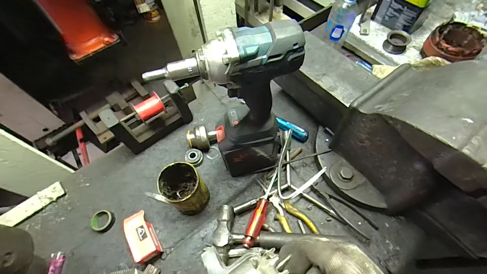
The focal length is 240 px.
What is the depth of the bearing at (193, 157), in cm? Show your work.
Edges: (184, 157), (203, 157)
Real span: about 4.3 cm
Apparent span = 203 - 184 = 19 px
Depth = focal length * real span / apparent span = 240 * 4.3 / 19 = 54.3 cm
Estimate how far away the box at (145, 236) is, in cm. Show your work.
Edges: (131, 215), (150, 260)
Real span: about 9.5 cm
Apparent span = sqrt((150 - 131)^2 + (260 - 215)^2) = 49 px
Depth = focal length * real span / apparent span = 240 * 9.5 / 49 = 46.5 cm
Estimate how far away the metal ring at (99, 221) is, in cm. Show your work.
Edges: (90, 221), (115, 220)
Real span: about 5.1 cm
Apparent span = sqrt((115 - 90)^2 + (221 - 220)^2) = 25 px
Depth = focal length * real span / apparent span = 240 * 5.1 / 25 = 49.0 cm
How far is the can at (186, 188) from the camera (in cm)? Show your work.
Edges: (164, 167), (205, 207)
Real span: about 11.3 cm
Apparent span = sqrt((205 - 164)^2 + (207 - 167)^2) = 57 px
Depth = focal length * real span / apparent span = 240 * 11.3 / 57 = 47.6 cm
